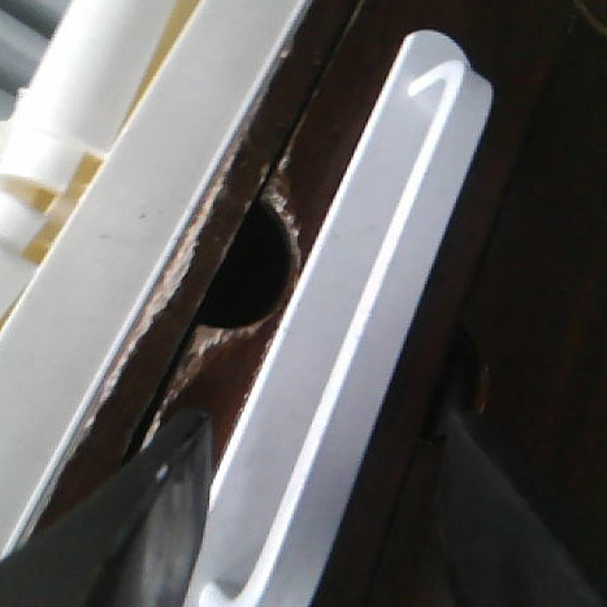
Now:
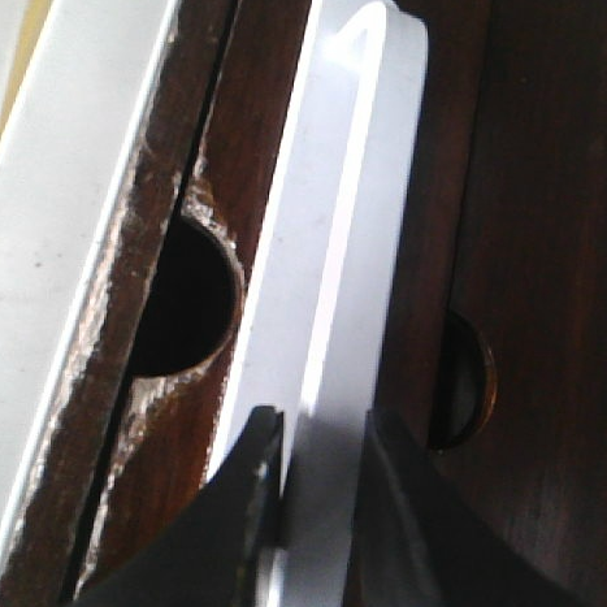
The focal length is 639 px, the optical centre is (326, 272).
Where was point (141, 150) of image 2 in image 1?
[242, 140]
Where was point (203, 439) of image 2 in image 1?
[243, 387]
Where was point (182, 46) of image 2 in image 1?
[292, 62]
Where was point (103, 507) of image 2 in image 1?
[156, 423]
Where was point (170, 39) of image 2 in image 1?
[283, 55]
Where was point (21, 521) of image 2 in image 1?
[92, 420]
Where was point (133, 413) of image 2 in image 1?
[192, 353]
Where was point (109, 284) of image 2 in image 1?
[197, 243]
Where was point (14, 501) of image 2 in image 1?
[88, 401]
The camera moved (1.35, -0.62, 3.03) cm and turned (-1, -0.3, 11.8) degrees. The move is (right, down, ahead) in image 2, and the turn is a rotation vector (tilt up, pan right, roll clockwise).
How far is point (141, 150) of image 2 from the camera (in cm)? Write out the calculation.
Same point in image 1: (242, 140)
Lens distortion: small
With the camera's turn undone = (242, 140) rotated by (1, 0.3, -11.8) degrees = (219, 148)
Parallax in x = 219 - 141 = 78 px
Pixels from centre = 219 - 326 = -107 px
Depth = (focal length * move right - pixels from centre * move ahead) / parallax = (639 * 1.35 - (-107) * 3.03) / 78 = (862.65 - (-324.21)) / 78 = 1186.86 / 78 = 15.2 cm
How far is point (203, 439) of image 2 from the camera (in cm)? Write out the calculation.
Same point in image 1: (243, 387)
Lens distortion: small
With the camera's turn undone = (243, 387) rotated by (1, 0.3, -11.8) degrees = (271, 390)
Parallax in x = 271 - 203 = 68 px
Pixels from centre = 271 - 326 = -55 px
Depth = (focal length * move right - pixels from centre * move ahead) / parallax = (639 * 1.35 - (-55) * 3.03) / 68 = (862.65 - (-166.65)) / 68 = 1029.3 / 68 = 15.1 cm
